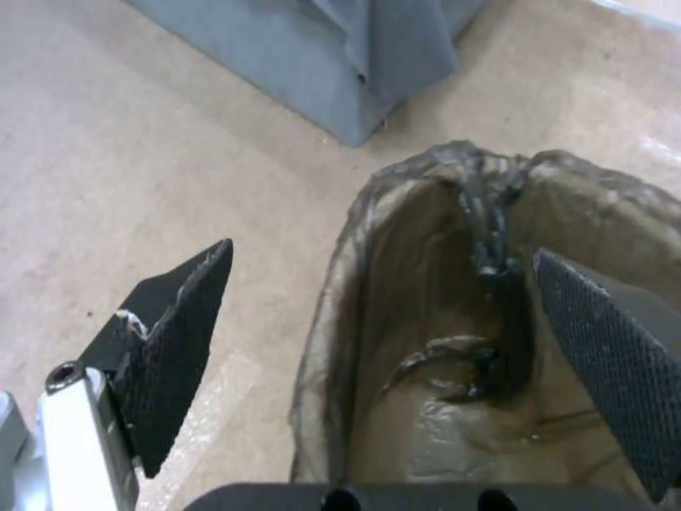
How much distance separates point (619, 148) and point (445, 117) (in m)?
0.322

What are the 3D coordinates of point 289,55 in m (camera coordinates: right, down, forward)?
(-0.089, -0.270, 0.605)

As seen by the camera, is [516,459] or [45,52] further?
[45,52]

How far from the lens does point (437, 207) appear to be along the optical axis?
0.231m

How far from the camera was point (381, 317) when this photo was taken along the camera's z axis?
28.0 cm

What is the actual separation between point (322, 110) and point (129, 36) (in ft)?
1.763

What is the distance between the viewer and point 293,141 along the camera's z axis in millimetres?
646

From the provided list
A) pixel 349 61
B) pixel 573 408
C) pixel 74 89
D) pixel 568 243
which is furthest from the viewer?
pixel 74 89

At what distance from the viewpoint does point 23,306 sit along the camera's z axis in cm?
47.2

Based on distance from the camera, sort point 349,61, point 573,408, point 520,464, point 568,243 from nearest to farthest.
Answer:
point 568,243
point 573,408
point 520,464
point 349,61

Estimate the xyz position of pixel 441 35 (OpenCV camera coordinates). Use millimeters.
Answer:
(137, -230, 470)

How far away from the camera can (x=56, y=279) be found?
49.4 centimetres

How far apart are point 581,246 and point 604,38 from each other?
2.830 feet

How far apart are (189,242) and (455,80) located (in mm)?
585

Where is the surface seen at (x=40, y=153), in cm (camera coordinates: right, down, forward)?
(-53.9, -14.6, 61.9)

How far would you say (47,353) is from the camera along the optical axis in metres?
0.441

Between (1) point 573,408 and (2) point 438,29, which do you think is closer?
(1) point 573,408

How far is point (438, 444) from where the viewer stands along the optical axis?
1.305ft

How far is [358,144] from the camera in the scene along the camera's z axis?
0.630 m

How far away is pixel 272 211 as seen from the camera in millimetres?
565

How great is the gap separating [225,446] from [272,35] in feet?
1.647

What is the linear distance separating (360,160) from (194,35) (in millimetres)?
453

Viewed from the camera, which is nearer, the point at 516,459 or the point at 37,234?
the point at 516,459
